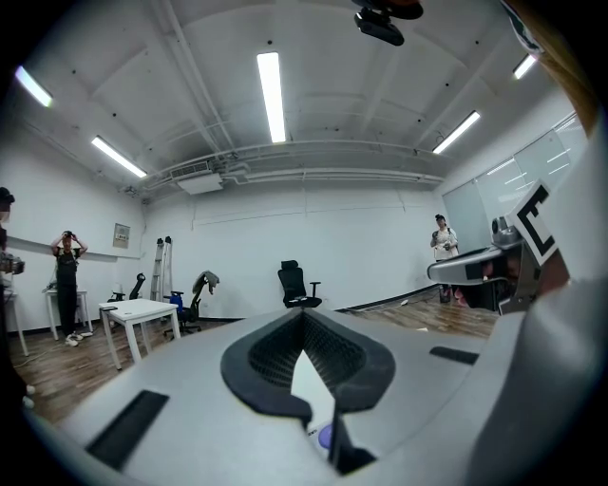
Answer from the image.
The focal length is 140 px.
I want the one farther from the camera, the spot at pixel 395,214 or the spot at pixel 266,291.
The spot at pixel 395,214
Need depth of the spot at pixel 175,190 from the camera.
9.8 ft
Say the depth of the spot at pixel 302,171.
8.4 ft
